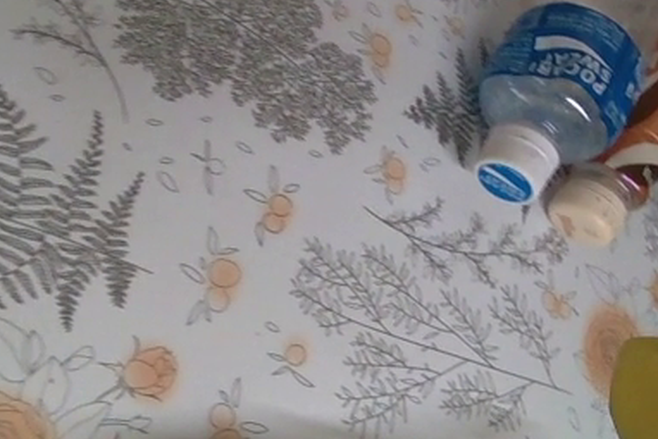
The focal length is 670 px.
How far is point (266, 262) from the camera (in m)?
0.266
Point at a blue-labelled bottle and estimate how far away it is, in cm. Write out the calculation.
Location: (562, 78)
Edges: (513, 24), (632, 103)
Size in pixels = √((632 − 513)² + (103 − 24)²) = 143 px
Real size ≈ 6.3 cm
Depth = focal length × real size ÷ size in pixels = 670 × 6.3 ÷ 143 = 29.5 cm
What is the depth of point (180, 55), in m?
0.273
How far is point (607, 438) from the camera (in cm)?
31.9
